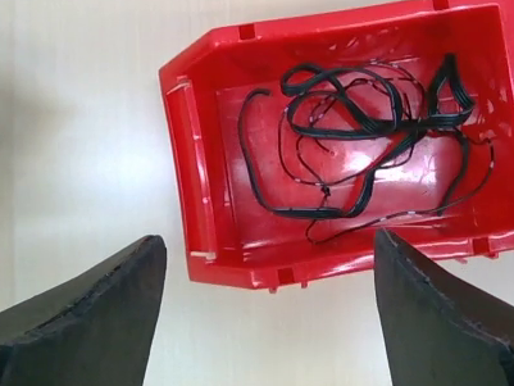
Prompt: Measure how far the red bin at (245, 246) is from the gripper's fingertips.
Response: 6.3 inches

